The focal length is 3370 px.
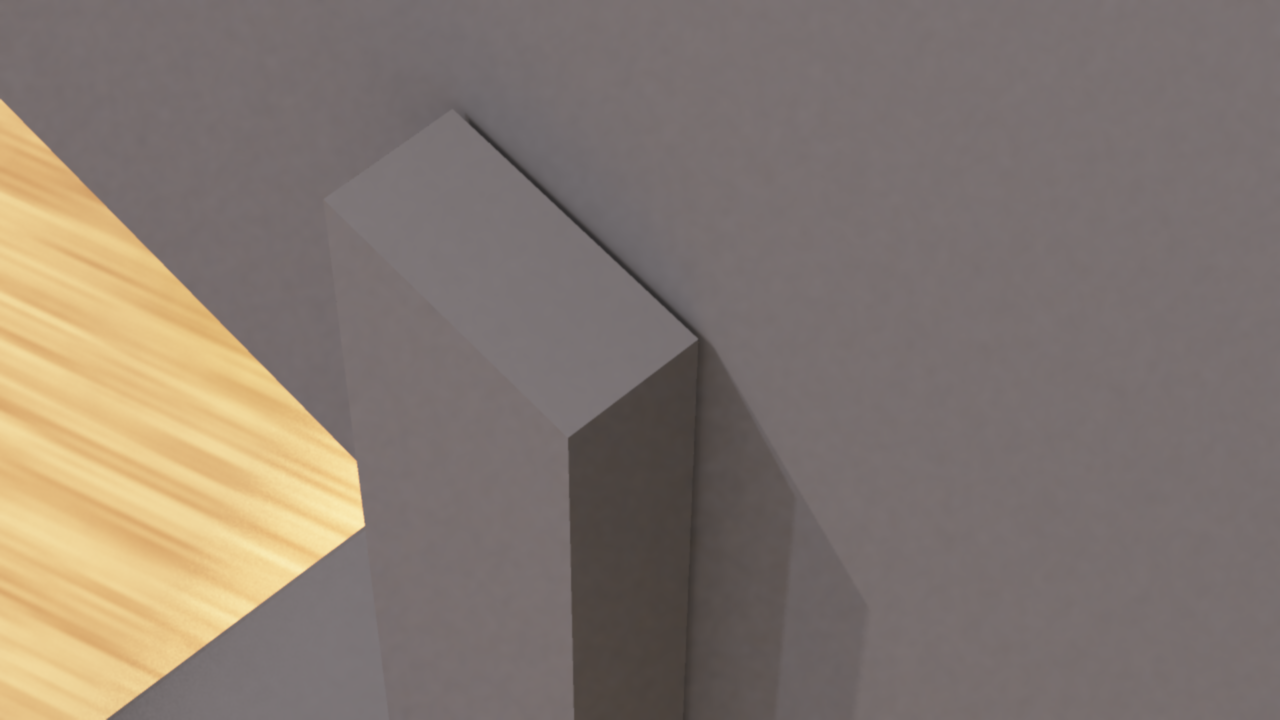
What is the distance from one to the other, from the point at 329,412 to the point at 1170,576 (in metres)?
0.267

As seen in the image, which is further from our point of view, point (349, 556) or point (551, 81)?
point (349, 556)

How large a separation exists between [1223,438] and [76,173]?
1.178 feet

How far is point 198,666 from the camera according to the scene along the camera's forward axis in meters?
0.760

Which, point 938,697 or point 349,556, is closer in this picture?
point 938,697

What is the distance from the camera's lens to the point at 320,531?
2.591 feet

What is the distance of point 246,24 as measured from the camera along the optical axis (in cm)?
56.2

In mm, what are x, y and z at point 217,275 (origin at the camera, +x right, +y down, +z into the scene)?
(-82, -16, 659)

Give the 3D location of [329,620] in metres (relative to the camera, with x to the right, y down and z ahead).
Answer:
(-0.070, 0.059, 0.766)

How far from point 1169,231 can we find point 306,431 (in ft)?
1.496

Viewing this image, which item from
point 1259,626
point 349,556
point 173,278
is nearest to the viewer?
point 1259,626

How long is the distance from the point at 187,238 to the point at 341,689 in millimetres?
139

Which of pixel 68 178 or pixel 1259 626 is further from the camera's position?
pixel 68 178

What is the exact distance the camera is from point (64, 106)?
672 millimetres

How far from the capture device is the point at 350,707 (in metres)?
0.755

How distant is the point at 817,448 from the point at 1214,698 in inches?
3.01

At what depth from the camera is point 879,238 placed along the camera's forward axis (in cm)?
42.7

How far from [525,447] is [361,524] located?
0.302m

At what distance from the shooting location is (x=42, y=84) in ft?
2.215

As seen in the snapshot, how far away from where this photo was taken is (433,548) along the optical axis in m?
0.559

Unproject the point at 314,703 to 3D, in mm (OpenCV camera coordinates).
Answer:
(-73, 77, 755)

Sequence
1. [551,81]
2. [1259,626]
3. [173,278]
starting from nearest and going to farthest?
[1259,626], [551,81], [173,278]

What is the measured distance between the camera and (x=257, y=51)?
565mm
